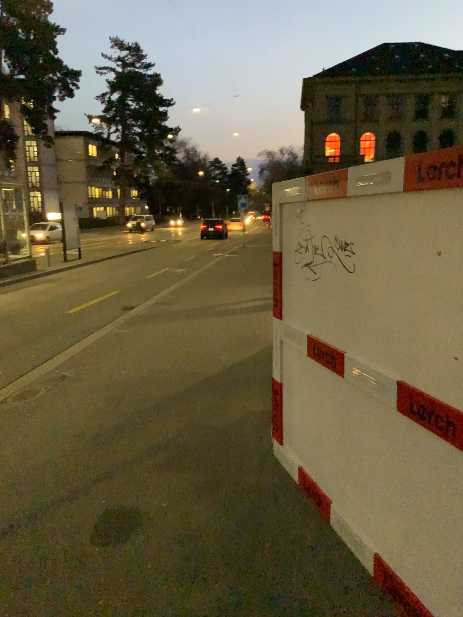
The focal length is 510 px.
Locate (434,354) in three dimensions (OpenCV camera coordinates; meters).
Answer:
(0.85, 0.22, 2.14)

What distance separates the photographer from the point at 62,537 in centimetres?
308

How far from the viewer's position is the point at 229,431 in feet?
14.9

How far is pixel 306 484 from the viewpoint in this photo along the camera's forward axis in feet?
11.4

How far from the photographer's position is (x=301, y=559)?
2.84 m

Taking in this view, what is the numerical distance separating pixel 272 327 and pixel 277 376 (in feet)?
1.26

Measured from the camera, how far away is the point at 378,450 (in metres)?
2.60

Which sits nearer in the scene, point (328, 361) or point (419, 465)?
point (419, 465)

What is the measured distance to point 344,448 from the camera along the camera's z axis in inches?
116

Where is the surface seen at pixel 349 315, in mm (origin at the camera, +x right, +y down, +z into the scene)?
(655, 77, 2814)

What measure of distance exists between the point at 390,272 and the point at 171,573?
1960mm

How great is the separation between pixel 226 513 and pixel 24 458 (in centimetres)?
180

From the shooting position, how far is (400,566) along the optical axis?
2463mm

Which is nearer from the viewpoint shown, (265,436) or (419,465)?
(419,465)

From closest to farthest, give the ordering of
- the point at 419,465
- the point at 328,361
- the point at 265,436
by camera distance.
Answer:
the point at 419,465 < the point at 328,361 < the point at 265,436

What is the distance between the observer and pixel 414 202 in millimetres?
2178

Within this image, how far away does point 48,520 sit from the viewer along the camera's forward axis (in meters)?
3.25

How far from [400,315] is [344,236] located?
2.07 feet

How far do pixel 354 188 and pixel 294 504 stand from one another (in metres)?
2.08

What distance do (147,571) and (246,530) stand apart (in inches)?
25.6

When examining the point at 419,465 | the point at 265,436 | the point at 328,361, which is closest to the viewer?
the point at 419,465

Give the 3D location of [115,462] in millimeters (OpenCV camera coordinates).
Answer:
(-892, 1252, 3979)
